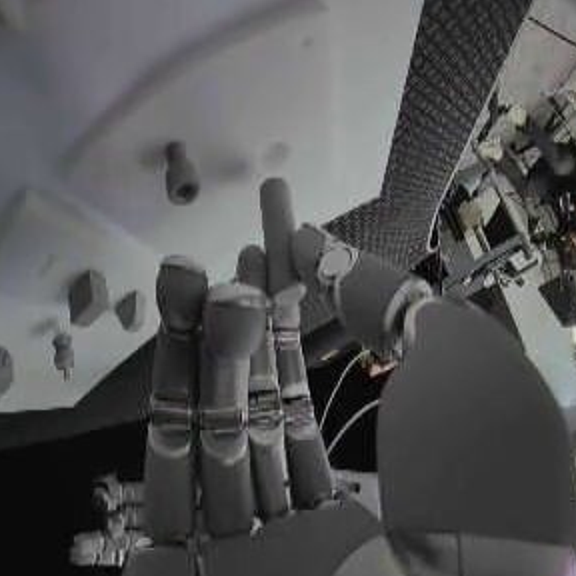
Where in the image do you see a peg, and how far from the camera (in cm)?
[181, 171], 10.1 cm

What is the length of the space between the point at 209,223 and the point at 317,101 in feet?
0.274

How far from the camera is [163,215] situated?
138mm

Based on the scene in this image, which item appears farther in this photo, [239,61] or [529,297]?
[529,297]

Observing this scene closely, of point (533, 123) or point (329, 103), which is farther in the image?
point (533, 123)

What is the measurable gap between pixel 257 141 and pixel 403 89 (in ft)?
0.288

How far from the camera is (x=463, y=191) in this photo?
1.027 metres

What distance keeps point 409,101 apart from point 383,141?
0.100 feet

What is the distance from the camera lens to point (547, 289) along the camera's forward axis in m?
2.040

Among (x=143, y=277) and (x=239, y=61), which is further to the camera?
(x=143, y=277)

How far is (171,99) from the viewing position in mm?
93

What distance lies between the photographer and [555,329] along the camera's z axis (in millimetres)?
1984

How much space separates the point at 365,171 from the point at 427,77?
7.4cm

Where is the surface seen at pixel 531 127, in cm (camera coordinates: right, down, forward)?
(200.4, -126.6, 160.5)

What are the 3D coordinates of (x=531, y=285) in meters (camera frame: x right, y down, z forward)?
(2.602, -0.145, 2.154)

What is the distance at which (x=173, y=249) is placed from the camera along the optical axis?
0.164 meters

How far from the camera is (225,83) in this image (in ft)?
0.324

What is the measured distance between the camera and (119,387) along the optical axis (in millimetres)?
301
